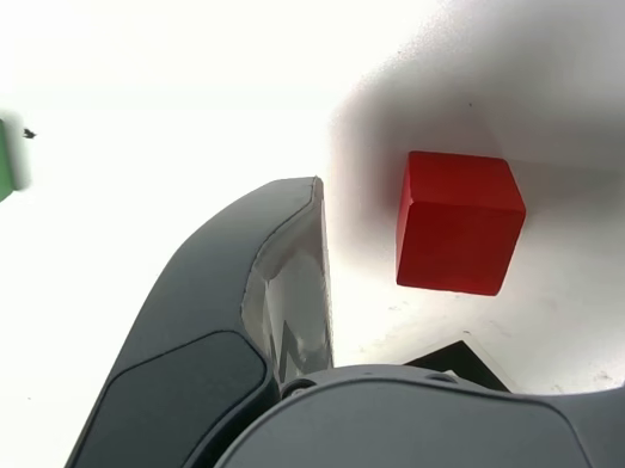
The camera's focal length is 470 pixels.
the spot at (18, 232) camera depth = 25.2 cm.
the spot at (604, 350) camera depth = 24.2 cm.
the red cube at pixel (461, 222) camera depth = 16.4 cm.
